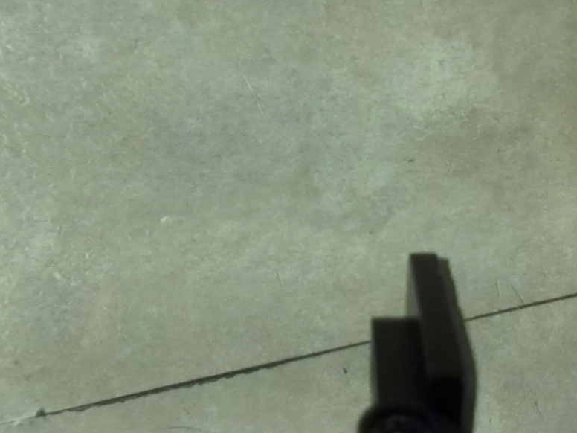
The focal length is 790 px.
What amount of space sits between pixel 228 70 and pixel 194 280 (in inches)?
3.19

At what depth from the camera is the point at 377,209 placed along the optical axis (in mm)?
301

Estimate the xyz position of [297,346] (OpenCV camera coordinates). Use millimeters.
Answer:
(4, 53, 321)

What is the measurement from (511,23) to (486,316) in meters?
0.12

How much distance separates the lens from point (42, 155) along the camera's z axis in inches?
11.00

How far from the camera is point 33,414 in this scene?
320 mm

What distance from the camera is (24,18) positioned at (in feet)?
0.86

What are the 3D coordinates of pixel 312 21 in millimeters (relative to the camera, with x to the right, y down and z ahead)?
(9, -65, 271)

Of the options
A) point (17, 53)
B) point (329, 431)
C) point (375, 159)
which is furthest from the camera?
point (329, 431)

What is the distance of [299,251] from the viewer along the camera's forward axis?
0.998 ft

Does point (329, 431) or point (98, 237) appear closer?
point (98, 237)

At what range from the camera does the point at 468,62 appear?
11.10 inches

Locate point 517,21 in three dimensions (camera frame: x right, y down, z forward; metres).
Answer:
(0.081, -0.069, 0.278)

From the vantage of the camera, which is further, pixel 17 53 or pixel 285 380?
pixel 285 380

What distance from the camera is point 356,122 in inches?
11.28

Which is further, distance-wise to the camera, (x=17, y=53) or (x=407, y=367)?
(x=17, y=53)

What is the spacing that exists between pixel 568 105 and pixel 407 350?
197 millimetres

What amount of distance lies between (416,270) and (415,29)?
0.16 metres

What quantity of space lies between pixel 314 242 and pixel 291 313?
0.106 feet

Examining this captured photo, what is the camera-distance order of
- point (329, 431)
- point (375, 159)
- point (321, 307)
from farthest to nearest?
point (329, 431), point (321, 307), point (375, 159)

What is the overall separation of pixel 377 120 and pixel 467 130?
35 mm

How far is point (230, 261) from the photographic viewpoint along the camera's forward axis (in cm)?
30.3

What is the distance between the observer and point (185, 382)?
32.3 centimetres
